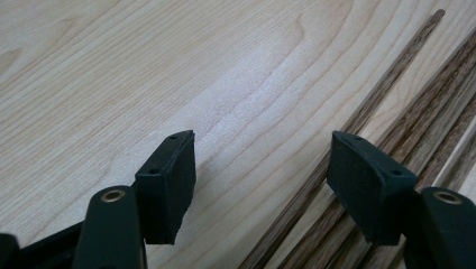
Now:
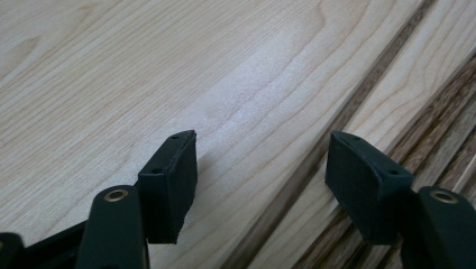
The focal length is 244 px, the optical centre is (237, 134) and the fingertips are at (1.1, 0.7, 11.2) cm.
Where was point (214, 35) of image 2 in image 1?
[196, 47]
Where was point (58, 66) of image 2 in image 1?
[40, 79]
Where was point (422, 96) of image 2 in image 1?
[397, 107]
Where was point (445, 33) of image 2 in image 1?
[417, 46]
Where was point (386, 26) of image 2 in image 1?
[363, 39]
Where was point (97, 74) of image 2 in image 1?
[78, 86]
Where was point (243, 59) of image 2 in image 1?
[223, 72]
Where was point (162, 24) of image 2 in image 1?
[145, 36]
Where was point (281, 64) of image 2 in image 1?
[261, 76]
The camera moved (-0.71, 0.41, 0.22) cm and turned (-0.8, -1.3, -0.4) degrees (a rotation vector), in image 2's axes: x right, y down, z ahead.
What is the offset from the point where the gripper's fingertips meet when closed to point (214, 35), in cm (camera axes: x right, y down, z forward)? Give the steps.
Match in image 1: (196, 47)
Lens distortion: small
Corrected for the turn = (196, 47) rotated by (0.8, 1.3, 0.4) degrees = (202, 43)
Disparity in x = 202 - 214 = -12 px
Pixels from centre = 202 - 237 = -35 px
Depth = (focal length * move right - pixels from centre * move ahead) / disparity = (244 * (-0.71) - (-35) * 0.22) / (-12) = (-173.24 - (-7.7)) / (-12) = -165.54 / (-12) = 13.8 cm
Right of the camera = (x - centre x) * depth / focal length = (214 - 237) * 13.8 / 244 = -1.3 cm
Down from the camera = (y - centre y) * depth / focal length = (35 - 134) * 13.8 / 244 = -5.6 cm
From the fingertips = (right, down, depth) - fingertips = (-1.3, -5.6, 13.8) - (1.1, 0.7, 11.2) = (-2.4, -6.3, 2.6) cm
If I closed now, would that point be between the fingertips? no
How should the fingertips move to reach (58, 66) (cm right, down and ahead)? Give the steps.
Match in image 1: (40, 79)
Lens distortion: small
Corrected for the turn = (40, 79) rotated by (0.8, 1.3, 0.4) degrees = (49, 75)
Disparity in x = 49 - 58 = -9 px, too small to triangulate
Depth ≈ 12.9 cm
Right of the camera = (x - centre x) * depth / focal length = (58 - 237) * 12.9 / 244 = -9.5 cm
Down from the camera = (y - centre y) * depth / focal length = (66 - 134) * 12.9 / 244 = -3.6 cm
From the fingertips = (right, down, depth) - fingertips = (-9.5, -3.6, 12.9) - (1.1, 0.7, 11.2) = (-10.6, -4.3, 1.7) cm
If I closed now, would that point be between the fingertips? no
